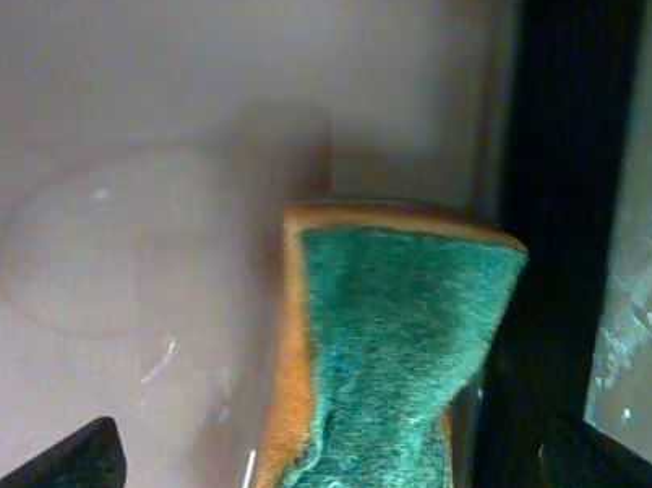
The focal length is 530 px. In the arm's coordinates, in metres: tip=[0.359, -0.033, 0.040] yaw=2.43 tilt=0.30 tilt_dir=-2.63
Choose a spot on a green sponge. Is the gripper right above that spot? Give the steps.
Green sponge: at (409, 289)
Spot straight below the gripper: (324, 395)
Offset right in the picture ≈ 0.018 m
Offset up in the picture ≈ 0.023 m
Picture right, in the arm's axes = (cos(yaw), sin(yaw)) = (cos(2.43), sin(2.43)) = (-0.757, 0.653)
Picture up, in the arm's axes = (-sin(yaw), cos(yaw)) = (-0.653, -0.757)
Move = offset right × picture right + offset up × picture up = 0.018 × (-0.757, 0.653) + 0.023 × (-0.653, -0.757) = (-0.029, -0.006) m
Target = tip + move = (0.359, -0.033) + (-0.029, -0.006) = (0.330, -0.039) m
Distance to move = √((-0.029)² + (-0.006)²) = 0.030 m
Lined up (within 0.02 m)? 0.030 ≥ 0.02, so no
